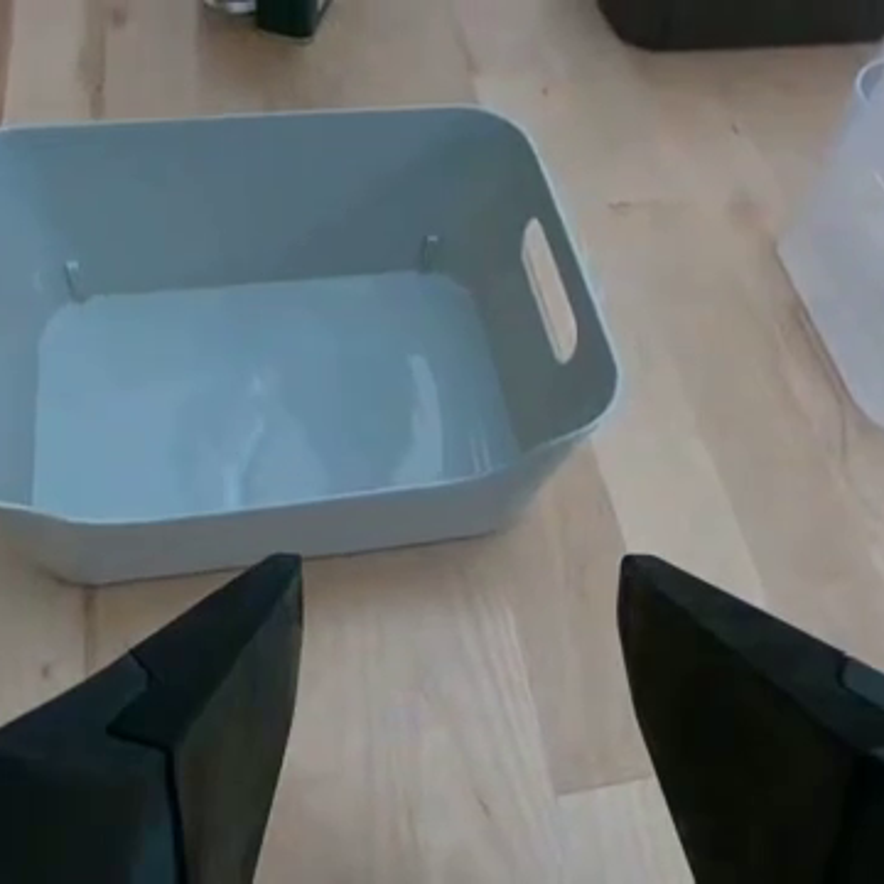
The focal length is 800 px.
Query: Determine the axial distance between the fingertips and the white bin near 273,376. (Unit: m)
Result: 0.207 m
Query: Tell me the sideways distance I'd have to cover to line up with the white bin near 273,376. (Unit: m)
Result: left by 0.055 m
